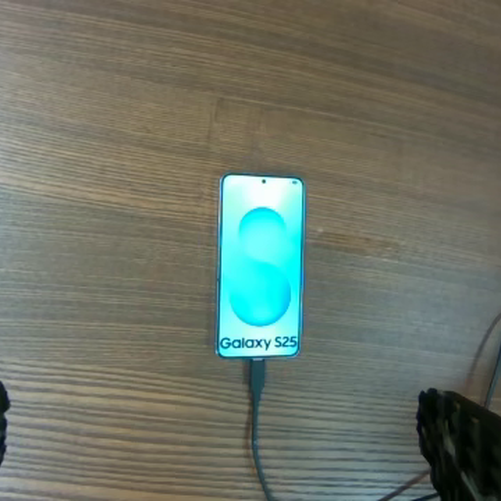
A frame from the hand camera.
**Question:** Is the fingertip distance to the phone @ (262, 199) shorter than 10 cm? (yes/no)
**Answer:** No

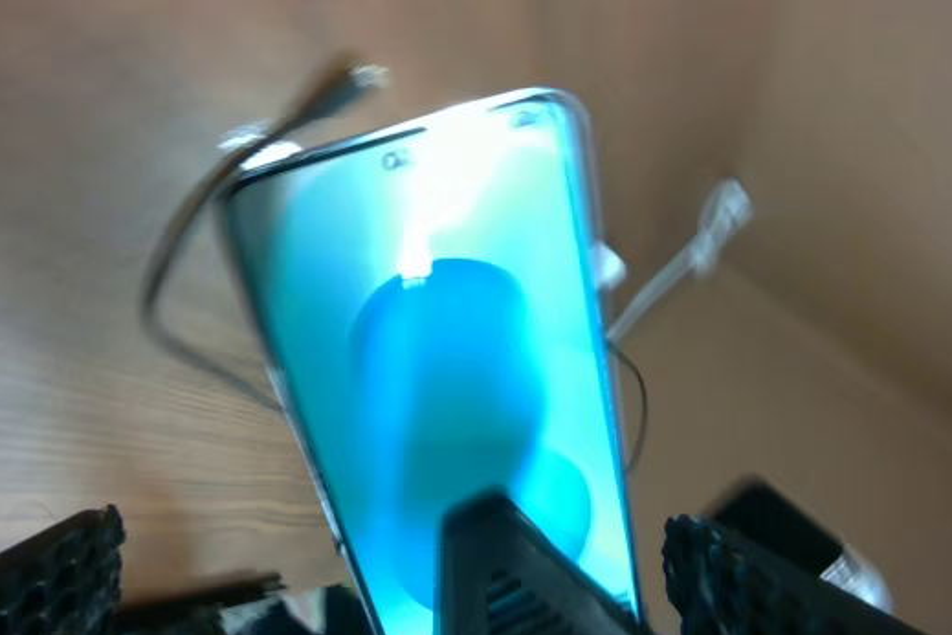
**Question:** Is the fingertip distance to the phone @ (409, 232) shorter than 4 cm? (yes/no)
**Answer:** No

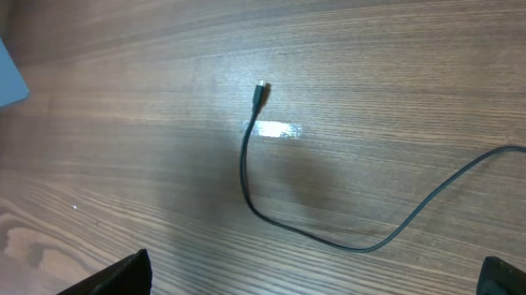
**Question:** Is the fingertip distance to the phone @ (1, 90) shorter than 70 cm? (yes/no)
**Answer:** Yes

